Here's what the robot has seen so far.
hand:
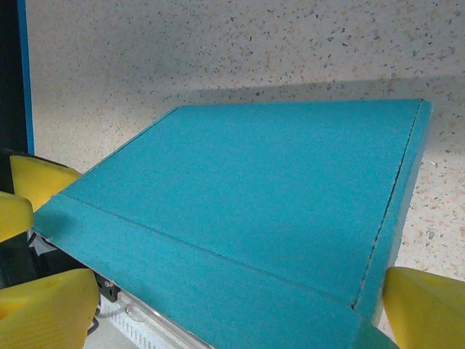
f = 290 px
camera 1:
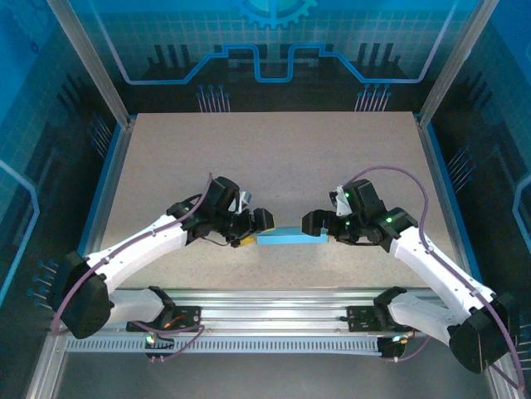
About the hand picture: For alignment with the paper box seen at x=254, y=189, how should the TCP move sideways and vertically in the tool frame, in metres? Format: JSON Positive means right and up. {"right_m": 0.008, "up_m": 0.010}
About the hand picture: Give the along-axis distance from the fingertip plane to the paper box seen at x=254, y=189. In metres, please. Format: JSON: {"estimate_m": 0.046}
